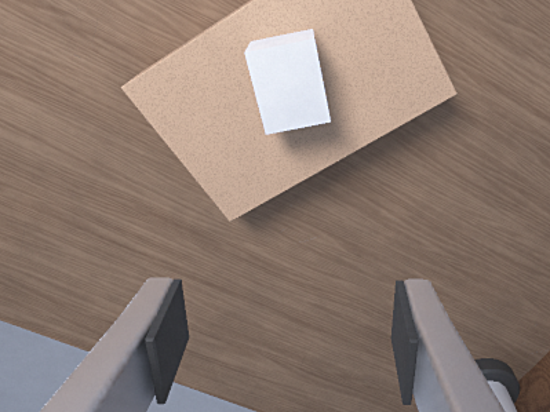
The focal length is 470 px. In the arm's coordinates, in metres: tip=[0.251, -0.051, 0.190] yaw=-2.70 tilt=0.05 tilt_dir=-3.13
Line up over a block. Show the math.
Block: pixel (288, 81)
Going straight down, the gripper lands at: (296, 101)
Offset right in the image ≈ -0.005 m
Offset up in the image ≈ 0.015 m
Image right, in the arm's axes = (cos(yaw), sin(yaw)) = (cos(-2.70), sin(-2.70)) = (-0.904, -0.427)
Image up, in the arm's axes = (-sin(yaw), cos(yaw)) = (0.427, -0.904)
Move = offset right * image right + offset up * image up = -0.005 * (-0.904, -0.427) + 0.015 * (0.427, -0.904) = (0.011, -0.011) m
Goal = tip + move = (0.251, -0.051) + (0.011, -0.011) = (0.262, -0.062) m
Length of the move = sqrt(0.011^2 + (-0.011)^2) = 0.016 m
Lined up before the move (within 0.02 m)? 0.016 < 0.02, so yes
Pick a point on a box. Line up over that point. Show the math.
Box: pixel (356, 64)
Going straight down, the gripper lands at: (296, 101)
Offset right in the image ≈ 0.048 m
Offset up in the image ≈ 0.018 m
Image right, in the arm's axes = (cos(yaw), sin(yaw)) = (cos(-2.70), sin(-2.70)) = (-0.904, -0.427)
Image up, in the arm's axes = (-sin(yaw), cos(yaw)) = (0.427, -0.904)
Move = offset right * image right + offset up * image up = 0.048 * (-0.904, -0.427) + 0.018 * (0.427, -0.904) = (-0.036, -0.037) m
Goal = tip + move = (0.251, -0.051) + (-0.036, -0.037) = (0.215, -0.088) m
Length of the move = sqrt((-0.036)^2 + (-0.037)^2) = 0.052 m
Lined up before the move (within 0.02 m)? 0.052 >= 0.02, so no
